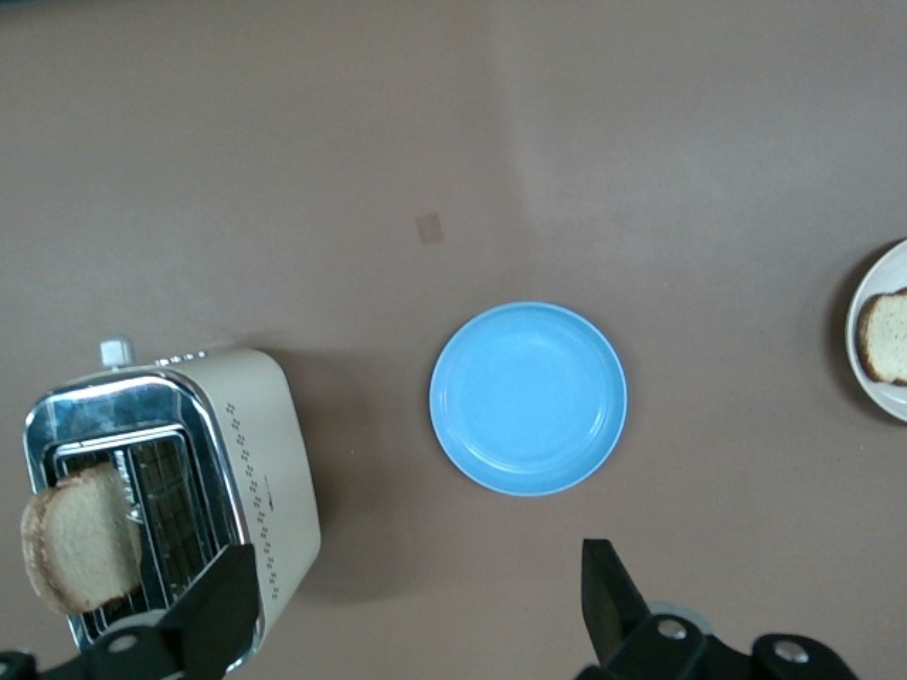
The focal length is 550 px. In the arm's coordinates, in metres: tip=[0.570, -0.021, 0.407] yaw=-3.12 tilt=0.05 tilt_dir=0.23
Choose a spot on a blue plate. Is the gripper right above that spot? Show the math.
Blue plate: at (527, 397)
Going straight down, the gripper lands at: (467, 367)
Offset right in the image ≈ 0.062 m
Offset up in the image ≈ -0.032 m
Image right, in the arm's axes = (cos(yaw), sin(yaw)) = (cos(-3.12), sin(-3.12)) = (-1.000, -0.022)
Image up, in the arm's axes = (-sin(yaw), cos(yaw)) = (0.022, -1.000)
Move = offset right × image right + offset up × image up = 0.062 × (-1.000, -0.022) + (-0.032) × (0.022, -1.000) = (-0.063, 0.031) m
Goal = tip + move = (0.570, -0.021) + (-0.063, 0.031) = (0.507, 0.010) m
Distance to move = √((-0.063)² + 0.031²) = 0.070 m
Lined up (within 0.02 m)? 0.070 ≥ 0.02, so no
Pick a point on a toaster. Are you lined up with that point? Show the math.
Toaster: at (196, 428)
Going straight down, the gripper lands at: (467, 367)
Offset right in the image ≈ -0.195 m
Offset up in the image ≈ -0.020 m
Image right, in the arm's axes = (cos(yaw), sin(yaw)) = (cos(-3.12), sin(-3.12)) = (-1.000, -0.022)
Image up, in the arm's axes = (-sin(yaw), cos(yaw)) = (0.022, -1.000)
Move = offset right × image right + offset up × image up = -0.195 × (-1.000, -0.022) + (-0.020) × (0.022, -1.000) = (0.195, 0.024) m
Goal = tip + move = (0.570, -0.021) + (0.195, 0.024) = (0.765, 0.003) m
Distance to move = √(0.195² + 0.024²) = 0.196 m
Lined up (within 0.02 m)? 0.196 ≥ 0.02, so no
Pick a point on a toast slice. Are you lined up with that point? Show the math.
Toast slice: at (80, 537)
Going straight down, the gripper lands at: (467, 367)
Offset right in the image ≈ -0.275 m
Offset up in the image ≈ -0.094 m
Image right, in the arm's axes = (cos(yaw), sin(yaw)) = (cos(-3.12), sin(-3.12)) = (-1.000, -0.022)
Image up, in the arm's axes = (-sin(yaw), cos(yaw)) = (0.022, -1.000)
Move = offset right × image right + offset up × image up = -0.275 × (-1.000, -0.022) + (-0.094) × (0.022, -1.000) = (0.273, 0.100) m
Goal = tip + move = (0.570, -0.021) + (0.273, 0.100) = (0.843, 0.079) m
Distance to move = √(0.273² + 0.100²) = 0.291 m
Lined up (within 0.02 m)? 0.291 ≥ 0.02, so no
